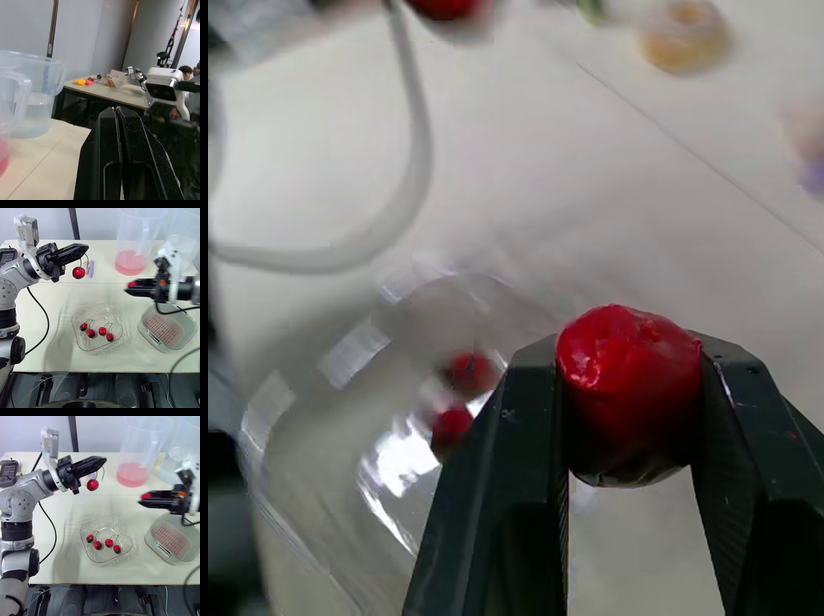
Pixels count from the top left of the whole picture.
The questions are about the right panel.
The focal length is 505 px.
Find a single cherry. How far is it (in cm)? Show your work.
Pixel: (628, 384)
Endpoints: (630, 308), (630, 485)
Span in pixels = 485 - 308 = 177 px
Actual span: about 2.8 cm
Depth = focal length * actual span / span in pixels = 505 * 2.8 / 177 = 8.0 cm
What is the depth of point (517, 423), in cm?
6.4
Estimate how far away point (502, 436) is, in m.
0.06
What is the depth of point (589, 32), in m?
0.55
